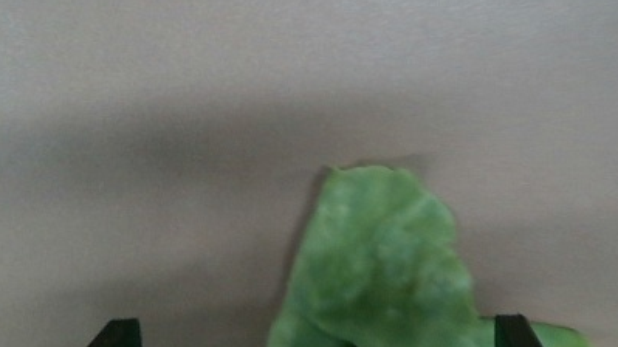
To face the lettuce located at (372,340) head-on, the hand should translate 1.5 centimeters to the right and 2.0 centimeters down.
The gripper's remaining advance to be level with the lettuce located at (372,340) is 3.1 centimeters.
